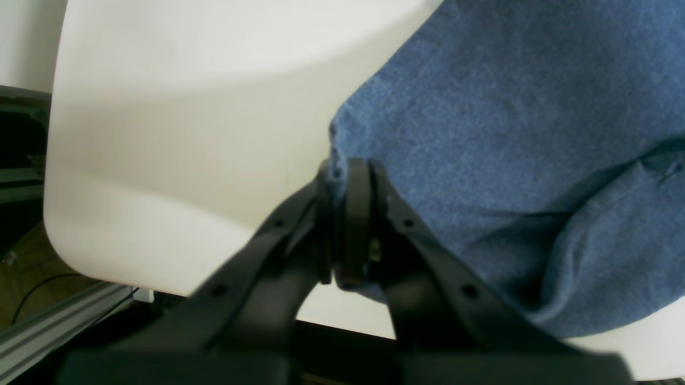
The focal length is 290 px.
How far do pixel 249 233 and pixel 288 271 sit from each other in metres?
0.152

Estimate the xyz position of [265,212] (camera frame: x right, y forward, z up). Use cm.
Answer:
(-6.2, 22.0, -1.3)

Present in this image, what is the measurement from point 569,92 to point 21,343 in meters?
0.712

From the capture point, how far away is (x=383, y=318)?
22.4cm

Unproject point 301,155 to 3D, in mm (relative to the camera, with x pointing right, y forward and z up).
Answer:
(-34, 214, 30)

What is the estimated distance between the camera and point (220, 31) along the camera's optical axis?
210 mm

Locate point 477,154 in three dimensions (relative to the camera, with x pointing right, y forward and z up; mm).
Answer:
(80, 181, 26)

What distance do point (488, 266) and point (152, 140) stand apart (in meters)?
0.259

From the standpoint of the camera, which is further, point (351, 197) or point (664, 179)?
point (664, 179)

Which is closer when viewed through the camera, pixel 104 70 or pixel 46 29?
pixel 104 70

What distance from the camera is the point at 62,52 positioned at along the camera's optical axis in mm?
221

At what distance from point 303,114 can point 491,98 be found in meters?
0.125

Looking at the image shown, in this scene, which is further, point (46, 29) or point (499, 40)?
point (46, 29)

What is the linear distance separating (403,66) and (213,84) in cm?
13.8

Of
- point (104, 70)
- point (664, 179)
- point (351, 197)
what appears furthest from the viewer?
point (104, 70)

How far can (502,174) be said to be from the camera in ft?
0.596

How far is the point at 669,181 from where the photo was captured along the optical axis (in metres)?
0.172

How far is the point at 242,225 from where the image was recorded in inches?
8.76

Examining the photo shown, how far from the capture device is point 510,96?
17.7 cm

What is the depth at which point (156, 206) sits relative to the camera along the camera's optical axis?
8.92 inches

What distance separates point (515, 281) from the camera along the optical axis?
186 mm

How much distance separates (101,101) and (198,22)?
0.323 ft

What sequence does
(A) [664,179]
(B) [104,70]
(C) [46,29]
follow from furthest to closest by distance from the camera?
1. (C) [46,29]
2. (B) [104,70]
3. (A) [664,179]
